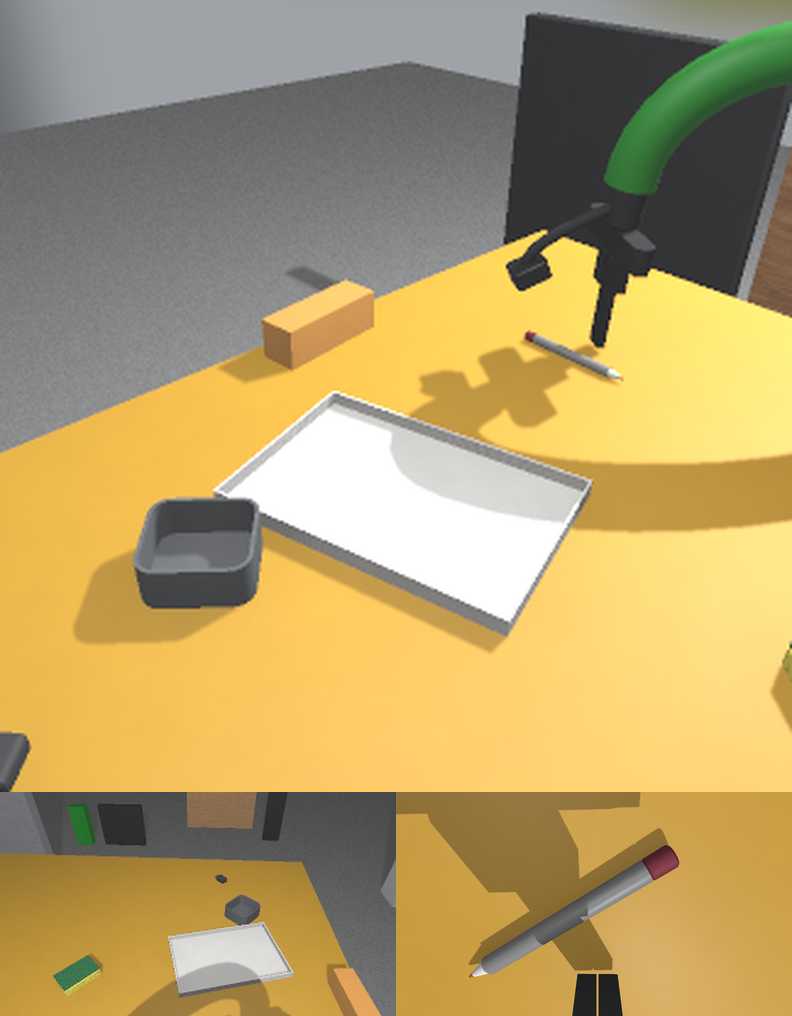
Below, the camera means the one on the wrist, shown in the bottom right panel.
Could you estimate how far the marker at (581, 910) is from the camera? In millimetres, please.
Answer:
about 96 millimetres
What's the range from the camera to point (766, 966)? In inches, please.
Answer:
about 5.0 inches
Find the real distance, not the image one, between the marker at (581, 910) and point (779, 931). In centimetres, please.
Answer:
about 12.1 centimetres
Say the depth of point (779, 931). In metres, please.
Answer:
about 0.116 metres
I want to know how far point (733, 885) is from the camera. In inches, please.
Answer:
about 4.1 inches
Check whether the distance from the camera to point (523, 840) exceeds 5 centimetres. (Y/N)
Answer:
Y
